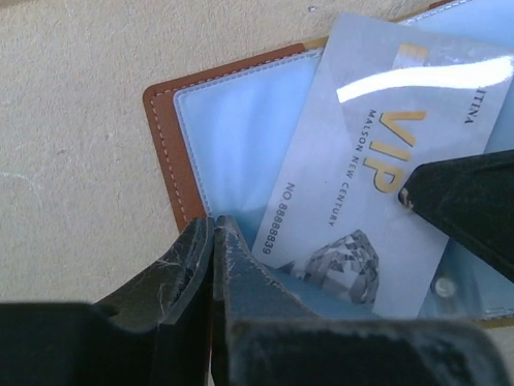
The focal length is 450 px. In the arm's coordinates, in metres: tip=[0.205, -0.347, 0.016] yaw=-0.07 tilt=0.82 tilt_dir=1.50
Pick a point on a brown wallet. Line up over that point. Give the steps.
Brown wallet: pixel (184, 194)
Going straight down, the gripper lands at: (216, 222)
Offset right in the picture ~ -0.011 m
Offset up in the picture ~ 0.010 m
Picture right, in the arm's axes = (cos(yaw), sin(yaw)) = (cos(-0.07), sin(-0.07)) = (0.998, -0.070)
Picture up, in the arm's axes = (-sin(yaw), cos(yaw)) = (0.070, 0.998)
Move = offset right * picture right + offset up * picture up = -0.011 * (0.998, -0.070) + 0.010 * (0.070, 0.998) = (-0.010, 0.011) m
New position = tip + move = (0.205, -0.347) + (-0.010, 0.011) = (0.195, -0.336) m
Distance to move = sqrt((-0.010)**2 + 0.011**2) = 0.015 m
Already lined up (within 0.02 m)? 0.015 < 0.02, so yes
